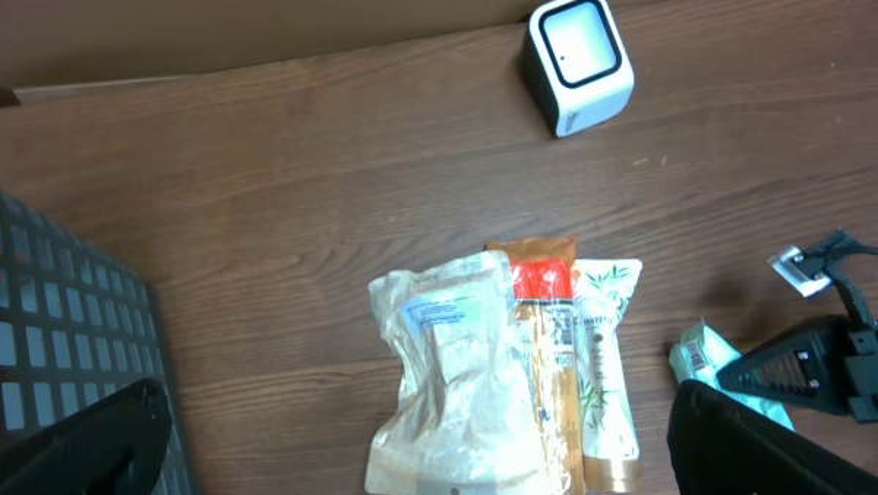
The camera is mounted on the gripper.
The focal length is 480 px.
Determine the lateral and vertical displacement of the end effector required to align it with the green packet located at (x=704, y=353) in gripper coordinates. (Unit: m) right by 0.266 meters / down by 0.210 meters
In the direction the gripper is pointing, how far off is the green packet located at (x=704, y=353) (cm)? 26.9 centimeters
